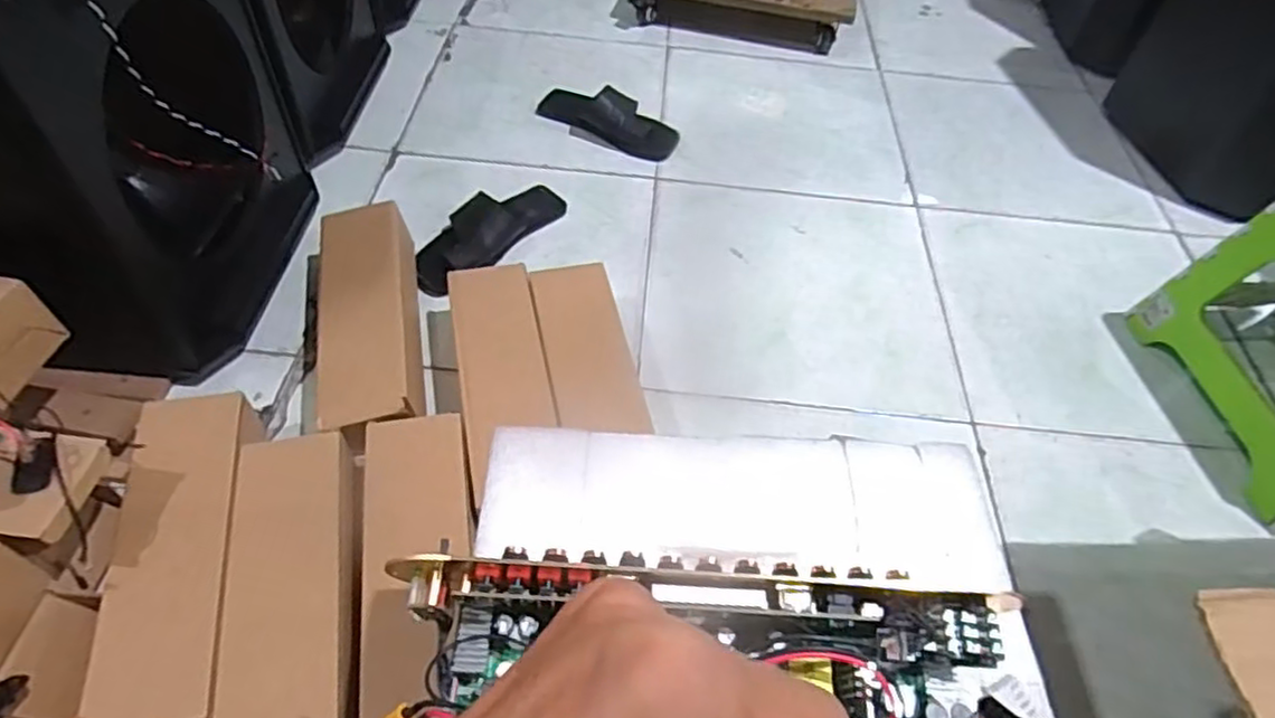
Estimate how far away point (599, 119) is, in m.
1.118
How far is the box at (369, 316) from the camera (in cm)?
82.2
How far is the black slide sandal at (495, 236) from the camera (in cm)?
97.6
